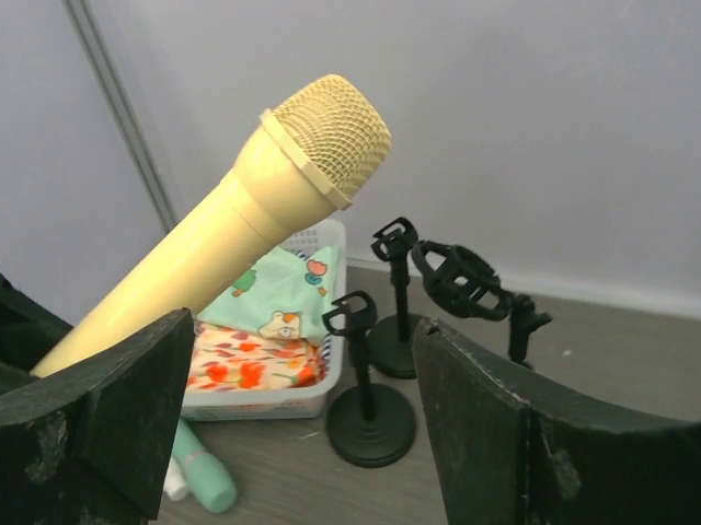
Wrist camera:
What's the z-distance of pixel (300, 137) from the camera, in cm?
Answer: 16.5 cm or so.
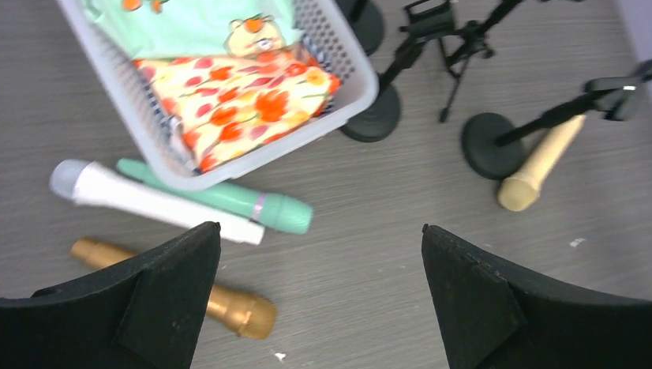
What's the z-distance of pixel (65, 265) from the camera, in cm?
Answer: 38.0 cm or so.
